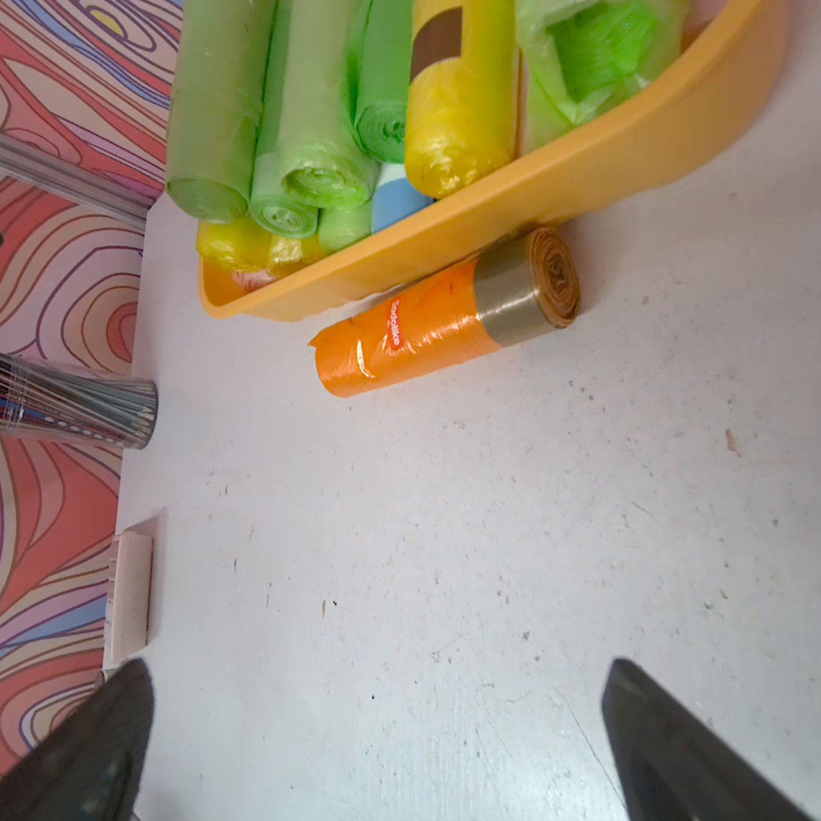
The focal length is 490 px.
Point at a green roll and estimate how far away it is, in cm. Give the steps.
Position in the image: (229, 3)
Endpoints: (172, 90), (262, 101)
Span in pixels = sqrt((262 - 172)^2 + (101 - 90)^2) = 91 px
True span ≈ 5.3 cm
Depth = focal length * true span / span in pixels = 490 * 5.3 / 91 = 28.5 cm
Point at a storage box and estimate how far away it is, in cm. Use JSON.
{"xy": [673, 127], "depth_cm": 15.7}
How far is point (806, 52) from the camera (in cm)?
17.9
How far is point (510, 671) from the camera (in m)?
0.229
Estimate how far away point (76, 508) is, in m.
0.671
